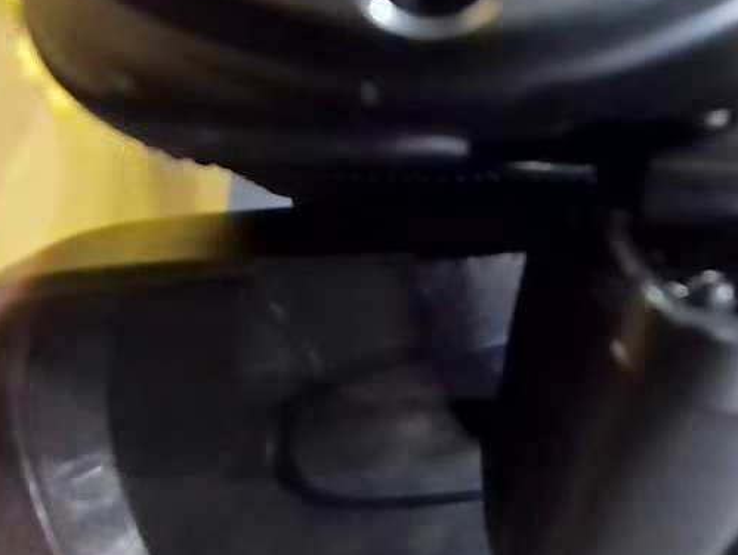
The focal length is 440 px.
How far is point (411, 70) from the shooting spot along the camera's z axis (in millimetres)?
47

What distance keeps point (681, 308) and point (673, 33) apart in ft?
0.09

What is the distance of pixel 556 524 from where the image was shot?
0.07 m

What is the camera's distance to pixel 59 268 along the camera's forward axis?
0.330 ft

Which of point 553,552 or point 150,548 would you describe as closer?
point 553,552

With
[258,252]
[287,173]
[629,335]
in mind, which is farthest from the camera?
[258,252]

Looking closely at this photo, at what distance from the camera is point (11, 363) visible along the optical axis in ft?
0.32

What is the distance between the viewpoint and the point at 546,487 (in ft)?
0.22

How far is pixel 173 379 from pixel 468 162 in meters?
0.07

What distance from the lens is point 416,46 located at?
0.150ft

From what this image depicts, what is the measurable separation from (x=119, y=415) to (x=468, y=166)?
86 mm

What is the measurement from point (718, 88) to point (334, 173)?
49mm

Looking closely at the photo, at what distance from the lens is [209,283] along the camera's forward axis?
9.1 centimetres

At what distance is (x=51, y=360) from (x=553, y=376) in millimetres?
96

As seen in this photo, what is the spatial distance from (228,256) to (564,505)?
0.244 ft

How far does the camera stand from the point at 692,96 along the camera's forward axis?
0.144 ft

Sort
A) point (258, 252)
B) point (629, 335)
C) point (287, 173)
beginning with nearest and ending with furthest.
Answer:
point (629, 335)
point (287, 173)
point (258, 252)

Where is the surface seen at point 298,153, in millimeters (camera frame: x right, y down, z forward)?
(-9, -16, 60)

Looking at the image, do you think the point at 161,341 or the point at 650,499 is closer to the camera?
the point at 650,499

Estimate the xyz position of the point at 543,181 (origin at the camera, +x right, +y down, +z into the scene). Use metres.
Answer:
(0.027, -0.015, 0.065)

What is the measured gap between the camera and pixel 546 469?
2.59 inches

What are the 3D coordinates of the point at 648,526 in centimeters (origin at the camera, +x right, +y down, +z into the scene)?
(4.0, 3.5, 5.7)
